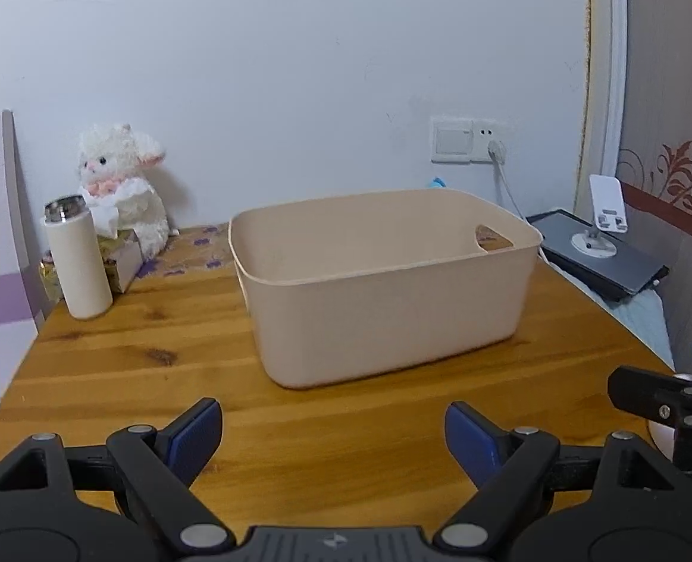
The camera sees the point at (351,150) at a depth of 79.1 centimeters.
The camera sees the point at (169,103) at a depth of 67.1 centimeters.
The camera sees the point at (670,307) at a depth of 75.7 centimeters.
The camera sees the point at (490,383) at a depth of 39.4 centimeters.
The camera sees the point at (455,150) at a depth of 83.4 centimeters.
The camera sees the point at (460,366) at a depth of 42.0 centimeters.
